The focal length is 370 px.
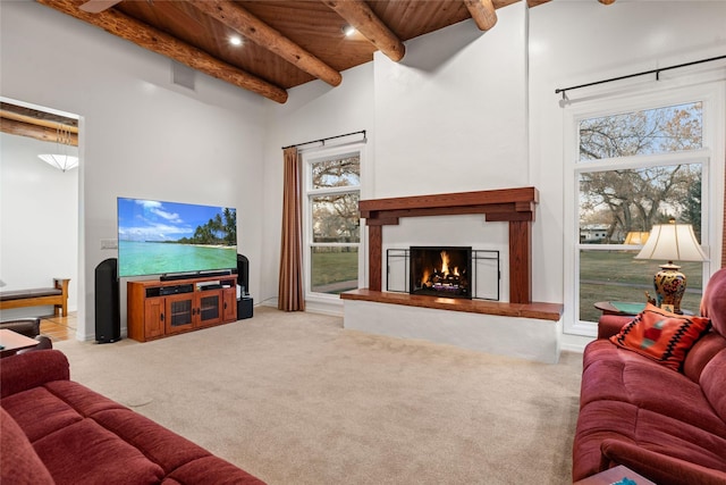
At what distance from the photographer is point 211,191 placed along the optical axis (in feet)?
17.5

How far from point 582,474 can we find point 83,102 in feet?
17.3

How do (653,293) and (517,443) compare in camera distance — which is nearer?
(517,443)

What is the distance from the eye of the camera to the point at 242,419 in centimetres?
225

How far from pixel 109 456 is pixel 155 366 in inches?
92.6

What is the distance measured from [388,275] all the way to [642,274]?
2652 millimetres

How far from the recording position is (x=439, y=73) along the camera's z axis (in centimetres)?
430

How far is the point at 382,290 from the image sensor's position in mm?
4695

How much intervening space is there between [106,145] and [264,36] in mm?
2217

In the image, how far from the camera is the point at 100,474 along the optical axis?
1.06 m

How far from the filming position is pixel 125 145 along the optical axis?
14.4 feet

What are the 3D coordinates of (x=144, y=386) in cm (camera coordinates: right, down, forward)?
(-165, 109, 277)

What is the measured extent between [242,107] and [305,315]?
338 cm

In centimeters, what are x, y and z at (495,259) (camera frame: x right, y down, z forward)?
(144, 19, 401)

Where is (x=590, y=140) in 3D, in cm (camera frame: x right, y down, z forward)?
(231, -104, 373)

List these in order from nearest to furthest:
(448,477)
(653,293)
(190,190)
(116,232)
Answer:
(448,477) → (653,293) → (116,232) → (190,190)

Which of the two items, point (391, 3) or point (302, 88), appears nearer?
point (391, 3)

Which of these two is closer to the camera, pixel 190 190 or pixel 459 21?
pixel 459 21

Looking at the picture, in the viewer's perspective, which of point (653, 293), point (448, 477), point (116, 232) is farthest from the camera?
point (116, 232)

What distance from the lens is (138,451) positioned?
120 cm

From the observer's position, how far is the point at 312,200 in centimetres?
593

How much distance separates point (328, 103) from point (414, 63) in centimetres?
151

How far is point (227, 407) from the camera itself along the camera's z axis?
7.94ft
